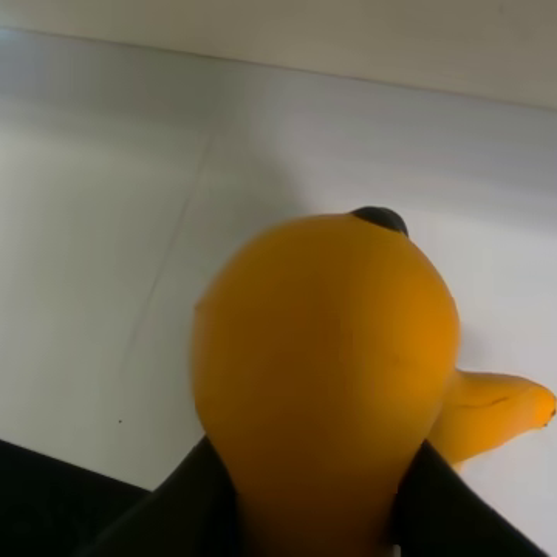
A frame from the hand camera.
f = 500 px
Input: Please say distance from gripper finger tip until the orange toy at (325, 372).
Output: 1.3 inches.
